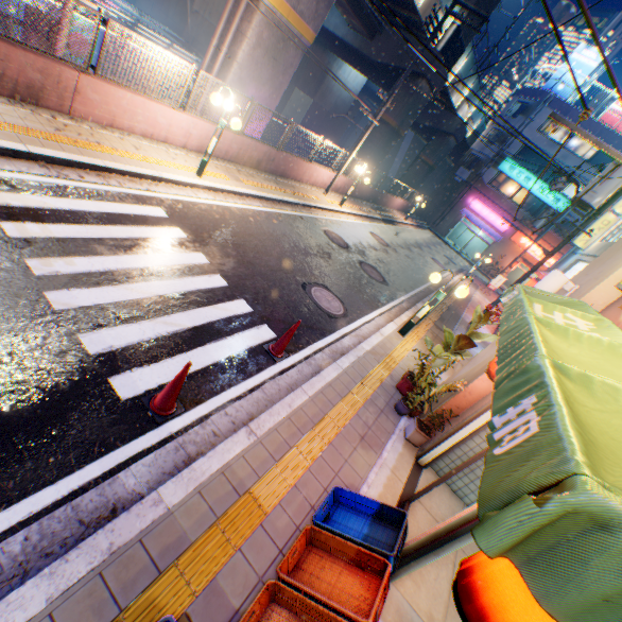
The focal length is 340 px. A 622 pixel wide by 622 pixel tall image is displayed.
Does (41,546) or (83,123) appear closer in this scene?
(41,546)

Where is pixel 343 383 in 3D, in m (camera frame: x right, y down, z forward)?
(0.61, 1.37, 6.44)

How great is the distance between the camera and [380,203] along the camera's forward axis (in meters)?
27.2

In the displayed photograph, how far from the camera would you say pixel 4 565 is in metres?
2.51

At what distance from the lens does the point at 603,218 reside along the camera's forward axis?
22.5 meters

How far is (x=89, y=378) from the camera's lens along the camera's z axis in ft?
12.8

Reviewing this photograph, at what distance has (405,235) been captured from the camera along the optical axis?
85.0 ft

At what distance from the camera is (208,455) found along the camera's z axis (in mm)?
3849

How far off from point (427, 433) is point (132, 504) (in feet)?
16.0

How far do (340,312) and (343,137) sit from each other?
79657 millimetres

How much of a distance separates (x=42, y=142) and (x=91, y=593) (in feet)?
24.5

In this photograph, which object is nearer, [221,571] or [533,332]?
[533,332]

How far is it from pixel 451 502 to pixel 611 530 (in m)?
5.81

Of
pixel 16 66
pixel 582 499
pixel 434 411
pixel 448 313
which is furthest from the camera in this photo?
pixel 448 313

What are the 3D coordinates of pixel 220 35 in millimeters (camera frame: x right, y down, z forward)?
(-3097, -9375, 11379)

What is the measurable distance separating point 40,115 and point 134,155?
186cm

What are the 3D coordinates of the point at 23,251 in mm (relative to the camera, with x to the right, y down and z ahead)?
(-3992, -833, 4619)

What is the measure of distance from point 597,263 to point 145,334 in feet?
24.1

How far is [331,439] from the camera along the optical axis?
17.0 feet

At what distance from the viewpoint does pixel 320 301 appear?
350 inches

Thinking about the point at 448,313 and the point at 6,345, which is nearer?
the point at 6,345

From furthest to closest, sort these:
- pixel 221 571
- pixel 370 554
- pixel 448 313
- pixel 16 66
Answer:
pixel 448 313
pixel 16 66
pixel 370 554
pixel 221 571

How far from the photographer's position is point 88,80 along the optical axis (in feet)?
24.5
